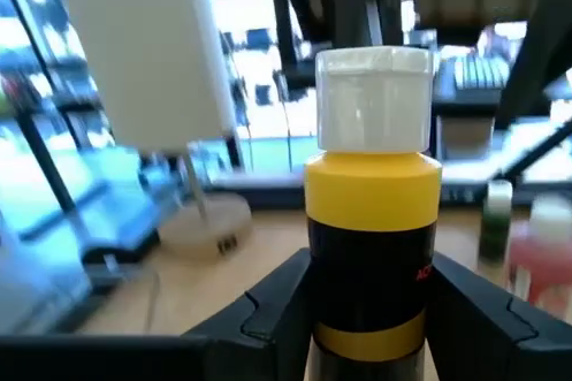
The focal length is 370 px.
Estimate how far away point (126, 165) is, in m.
3.25
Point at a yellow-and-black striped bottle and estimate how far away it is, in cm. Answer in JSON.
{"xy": [371, 183], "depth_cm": 7.7}
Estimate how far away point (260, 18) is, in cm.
290.6
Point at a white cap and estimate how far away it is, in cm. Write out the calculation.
Position in the image: (374, 79)
Opposite edges: (318, 99), (429, 99)
Size in the image = 429 - 318 = 111 px
True size: about 2.4 cm
Depth = focal length * true size / size in the image = 370 * 2.4 / 111 = 8.0 cm
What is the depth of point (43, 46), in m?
3.19
